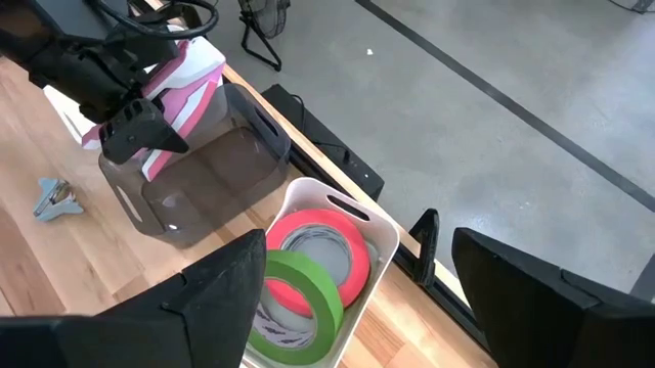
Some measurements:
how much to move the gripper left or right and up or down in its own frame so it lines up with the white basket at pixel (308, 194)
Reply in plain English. In the end effector's frame, pointing the fingers straight at the white basket at pixel (308, 194) calls for a shift of 4.1 cm left and 9.5 cm down.
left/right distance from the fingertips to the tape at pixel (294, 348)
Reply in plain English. The lateral shift required before the jaws line up with the tape at pixel (294, 348) is 5.2 cm left.
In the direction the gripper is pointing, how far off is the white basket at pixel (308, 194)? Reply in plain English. In the gripper's forward direction, the gap from the tips to the white basket at pixel (308, 194) measures 27.2 cm.
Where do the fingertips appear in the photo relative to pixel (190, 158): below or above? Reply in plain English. In the photo, the fingertips are below pixel (190, 158).
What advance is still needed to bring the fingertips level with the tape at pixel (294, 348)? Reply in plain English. The approach depth from the fingertips to the tape at pixel (294, 348) is about 16.5 cm.
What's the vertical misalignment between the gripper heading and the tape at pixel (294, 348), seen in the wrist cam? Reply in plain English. The gripper's vertical error to the tape at pixel (294, 348), expressed in its own frame, is 22.2 cm down.
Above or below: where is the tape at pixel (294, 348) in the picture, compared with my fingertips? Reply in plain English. In the picture, the tape at pixel (294, 348) is below the fingertips.
